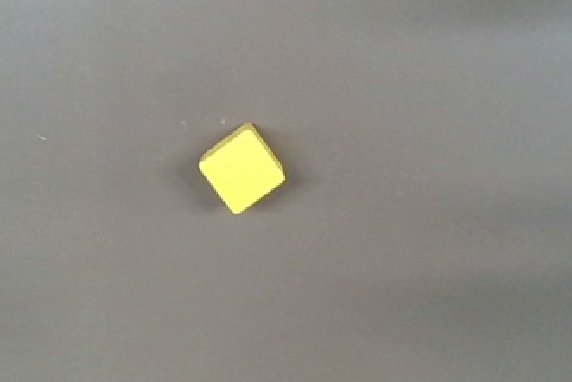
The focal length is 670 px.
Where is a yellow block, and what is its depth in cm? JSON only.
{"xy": [241, 168], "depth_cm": 52.4}
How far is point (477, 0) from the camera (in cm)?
53.0
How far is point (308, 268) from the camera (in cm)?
57.8
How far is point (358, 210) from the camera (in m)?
0.567
